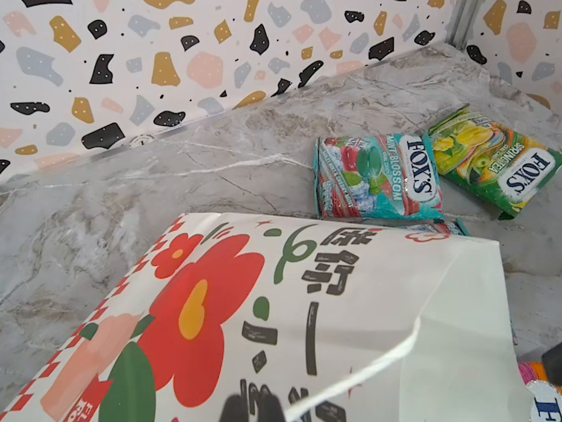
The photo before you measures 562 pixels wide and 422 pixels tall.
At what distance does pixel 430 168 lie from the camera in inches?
19.28

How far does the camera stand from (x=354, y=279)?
0.167 meters

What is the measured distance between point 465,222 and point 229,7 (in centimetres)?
40.4

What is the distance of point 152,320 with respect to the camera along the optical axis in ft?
0.765

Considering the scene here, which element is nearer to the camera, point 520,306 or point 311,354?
point 311,354

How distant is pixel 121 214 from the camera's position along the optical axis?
49.0 centimetres

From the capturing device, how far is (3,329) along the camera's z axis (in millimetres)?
397

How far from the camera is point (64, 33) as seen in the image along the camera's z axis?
46.3 cm

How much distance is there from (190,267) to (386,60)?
0.632 meters

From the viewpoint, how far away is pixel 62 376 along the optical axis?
0.254 m

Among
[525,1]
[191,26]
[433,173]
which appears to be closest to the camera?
[433,173]

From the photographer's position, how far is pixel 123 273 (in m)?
0.439

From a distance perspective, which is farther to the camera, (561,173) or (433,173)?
(561,173)

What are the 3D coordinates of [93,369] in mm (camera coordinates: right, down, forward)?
(-113, 88, 240)

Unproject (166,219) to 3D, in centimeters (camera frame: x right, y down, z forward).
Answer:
(-14.1, 1.0, 48.6)

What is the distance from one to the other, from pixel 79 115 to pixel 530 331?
22.98 inches

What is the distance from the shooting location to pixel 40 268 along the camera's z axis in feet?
1.446

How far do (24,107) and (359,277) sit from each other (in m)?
0.510

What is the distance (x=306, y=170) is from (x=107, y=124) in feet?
0.963

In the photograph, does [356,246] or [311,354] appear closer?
[311,354]

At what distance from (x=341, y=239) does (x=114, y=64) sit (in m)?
0.453

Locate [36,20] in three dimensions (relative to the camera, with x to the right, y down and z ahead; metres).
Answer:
(-0.282, -0.205, 0.439)

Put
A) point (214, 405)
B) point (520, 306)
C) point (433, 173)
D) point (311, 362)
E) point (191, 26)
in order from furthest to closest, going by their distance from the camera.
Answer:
point (191, 26)
point (433, 173)
point (520, 306)
point (214, 405)
point (311, 362)
